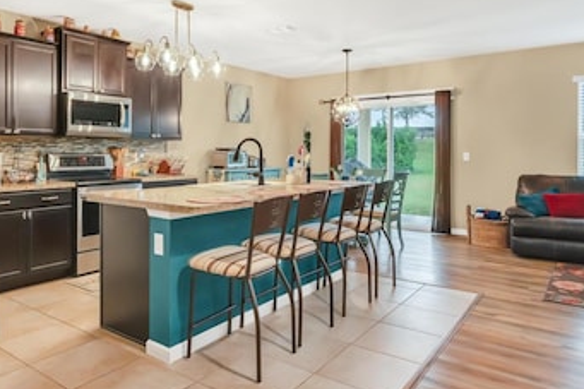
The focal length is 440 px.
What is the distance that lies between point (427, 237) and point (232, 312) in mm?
4376

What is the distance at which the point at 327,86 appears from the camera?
8002mm

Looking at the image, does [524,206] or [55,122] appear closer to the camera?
[55,122]

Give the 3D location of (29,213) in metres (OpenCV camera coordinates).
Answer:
(-2.41, 0.16, 3.83)

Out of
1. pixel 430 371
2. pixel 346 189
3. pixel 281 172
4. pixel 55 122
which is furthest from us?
pixel 281 172

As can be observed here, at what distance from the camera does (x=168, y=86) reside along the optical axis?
5.64 metres

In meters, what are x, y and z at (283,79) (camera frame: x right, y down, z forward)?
(-0.20, -2.26, 8.33)

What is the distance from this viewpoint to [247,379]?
2.47 m

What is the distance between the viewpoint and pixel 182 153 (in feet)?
20.9

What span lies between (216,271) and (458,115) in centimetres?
542

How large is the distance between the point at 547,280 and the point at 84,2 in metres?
5.28

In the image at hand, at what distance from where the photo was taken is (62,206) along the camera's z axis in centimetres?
410

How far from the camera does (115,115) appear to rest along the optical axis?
4859 millimetres

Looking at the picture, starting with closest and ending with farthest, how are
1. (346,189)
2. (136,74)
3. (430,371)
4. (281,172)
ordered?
(430,371), (346,189), (136,74), (281,172)

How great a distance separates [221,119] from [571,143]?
16.3ft

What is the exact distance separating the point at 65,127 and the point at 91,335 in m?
2.38

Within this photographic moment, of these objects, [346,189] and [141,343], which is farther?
[346,189]

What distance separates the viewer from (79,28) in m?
4.59

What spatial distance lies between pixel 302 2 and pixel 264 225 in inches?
101

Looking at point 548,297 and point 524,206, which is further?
point 524,206

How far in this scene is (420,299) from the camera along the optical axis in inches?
155

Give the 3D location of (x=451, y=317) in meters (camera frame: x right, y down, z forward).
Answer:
(1.19, 0.92, 3.51)

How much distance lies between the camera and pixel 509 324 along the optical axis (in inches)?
135
